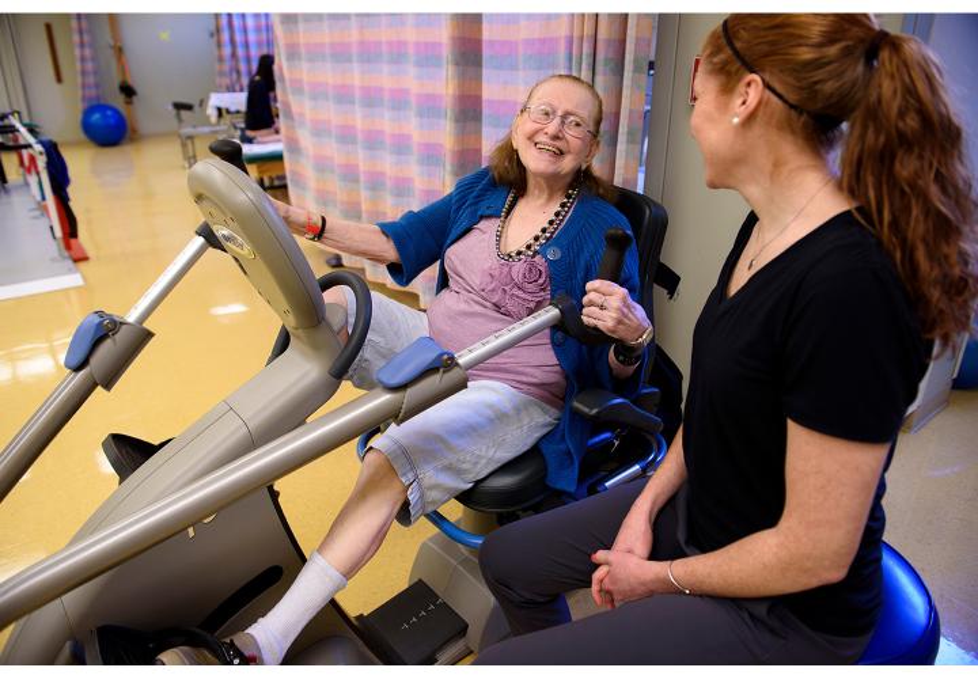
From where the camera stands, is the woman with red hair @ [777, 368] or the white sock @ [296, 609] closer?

woman with red hair

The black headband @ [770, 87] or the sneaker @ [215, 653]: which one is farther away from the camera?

sneaker

